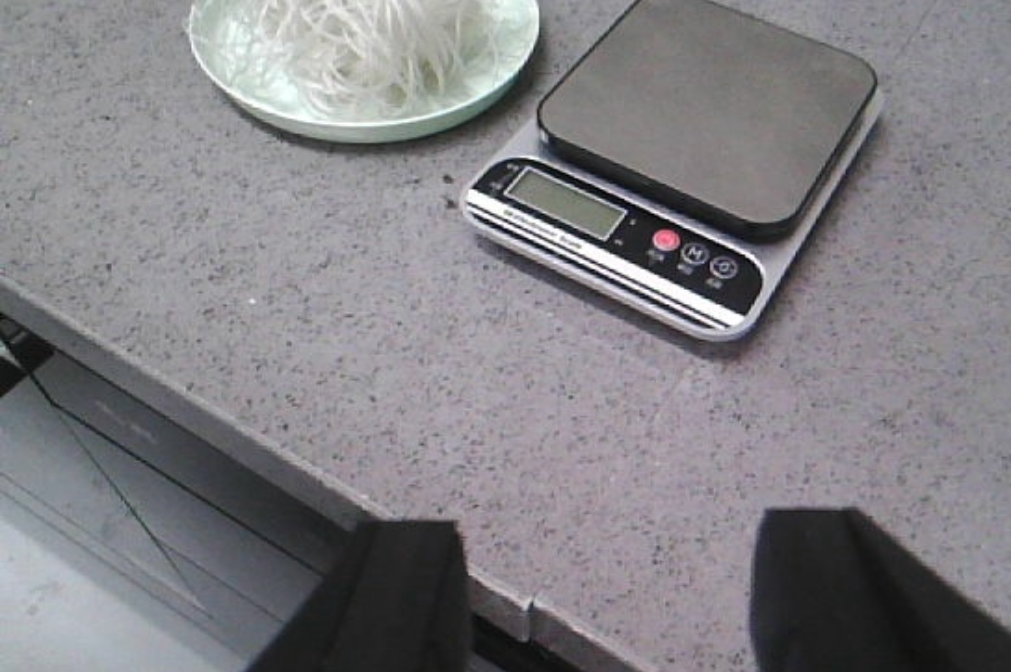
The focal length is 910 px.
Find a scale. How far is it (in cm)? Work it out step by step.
Pixel: (671, 177)
Endpoints: (559, 81), (811, 228)
Span in the image = √((811 − 559)² + (228 − 81)²) = 292 px
True span ≈ 14.2 cm
Depth = focal length × true span / span in the image = 910 × 14.2 / 292 = 44.3 cm
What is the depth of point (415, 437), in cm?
36.7
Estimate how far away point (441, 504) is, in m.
0.350
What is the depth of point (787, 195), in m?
0.416
